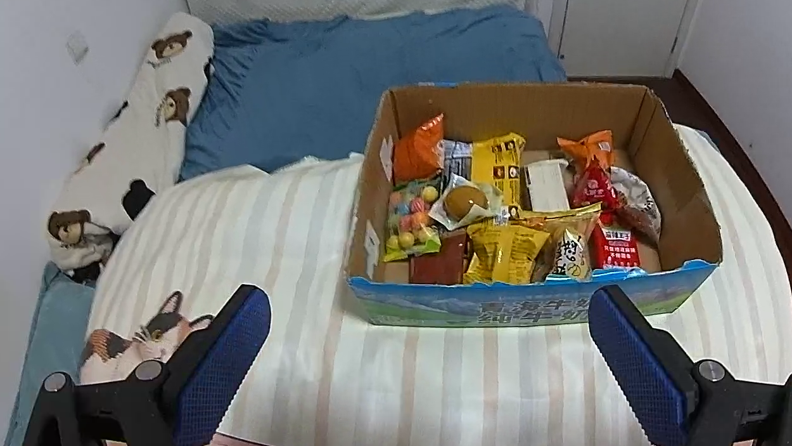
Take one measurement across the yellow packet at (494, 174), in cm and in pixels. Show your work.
Actual size ≈ 5.6 cm
Edge pixels: (470, 173), (519, 176)
Size in the image = √((519 − 470)² + (176 − 173)²) = 49 px
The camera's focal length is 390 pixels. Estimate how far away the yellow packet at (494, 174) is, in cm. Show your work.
Distance = focal length × actual size ÷ size in the image = 390 × 5.6 ÷ 49 = 44.6 cm
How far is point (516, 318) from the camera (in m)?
0.342
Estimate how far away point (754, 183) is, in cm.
144.1
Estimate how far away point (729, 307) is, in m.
0.331
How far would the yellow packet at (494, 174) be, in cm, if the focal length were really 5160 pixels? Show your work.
Distance = focal length × actual size ÷ size in the image = 5160 × 5.6 ÷ 49 = 589.7 cm
